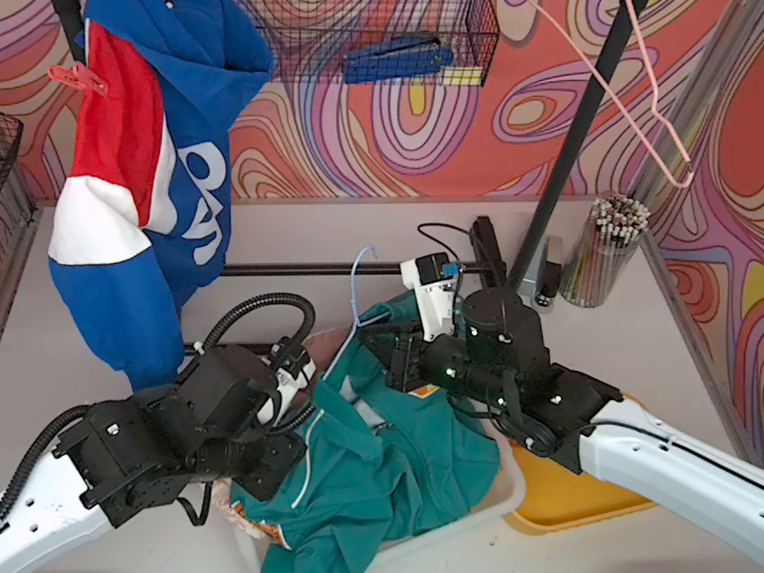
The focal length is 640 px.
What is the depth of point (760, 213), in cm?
94.0
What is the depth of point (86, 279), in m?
0.58
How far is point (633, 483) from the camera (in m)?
0.54
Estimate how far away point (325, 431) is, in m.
0.74
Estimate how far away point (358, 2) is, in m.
0.98
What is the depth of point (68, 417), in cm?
50.1
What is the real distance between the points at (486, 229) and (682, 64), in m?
0.41
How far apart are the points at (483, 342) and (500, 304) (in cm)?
4.0
